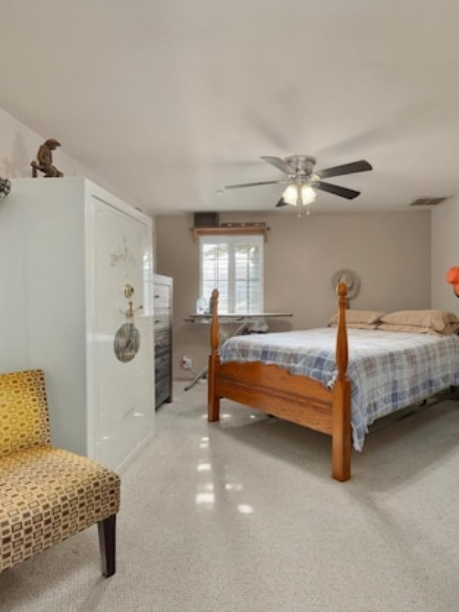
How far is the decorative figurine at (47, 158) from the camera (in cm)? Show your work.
Edge pixels: (48, 139), (48, 177)
Actual size ≈ 23.8 cm
Size in the image = 177 − 139 = 38 px
Focal length ≈ 340 px
Depth = focal length × actual size ÷ size in the image = 340 × 23.8 ÷ 38 = 212.9 cm
